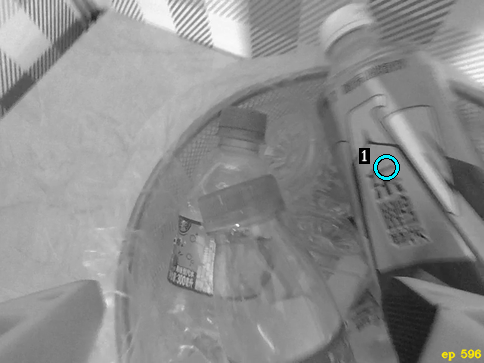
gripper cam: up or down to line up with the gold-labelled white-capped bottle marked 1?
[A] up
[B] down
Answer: [A]
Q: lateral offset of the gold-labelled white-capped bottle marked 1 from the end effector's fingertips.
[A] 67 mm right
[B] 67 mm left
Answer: [A]
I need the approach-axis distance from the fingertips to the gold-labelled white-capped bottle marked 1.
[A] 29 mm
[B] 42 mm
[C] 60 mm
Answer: [C]
